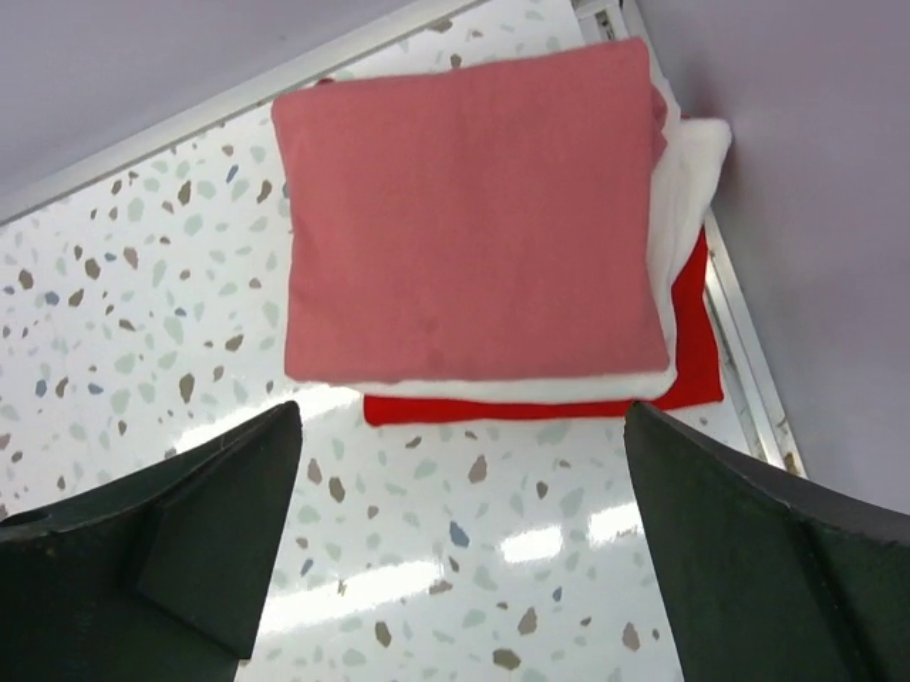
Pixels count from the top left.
Prompt: Is the separation between the fabric at 472,245 and the tool tip below 260 mm?
Response: yes

